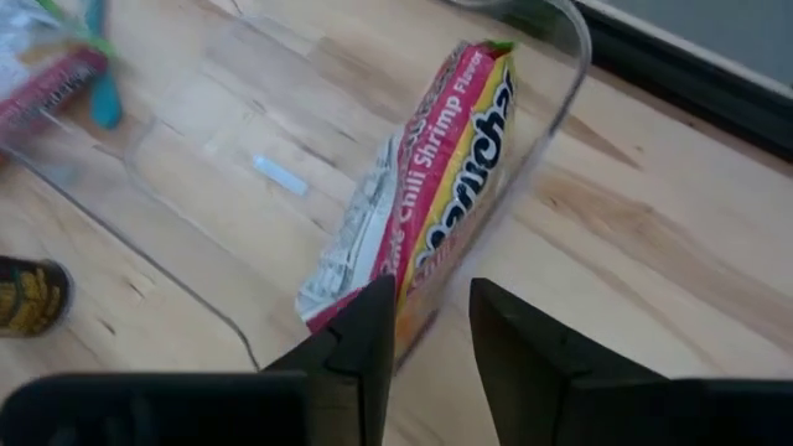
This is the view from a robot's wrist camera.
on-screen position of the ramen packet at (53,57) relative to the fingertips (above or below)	above
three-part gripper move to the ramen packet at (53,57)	0.24 m to the left, 0.07 m up, 0.19 m forward
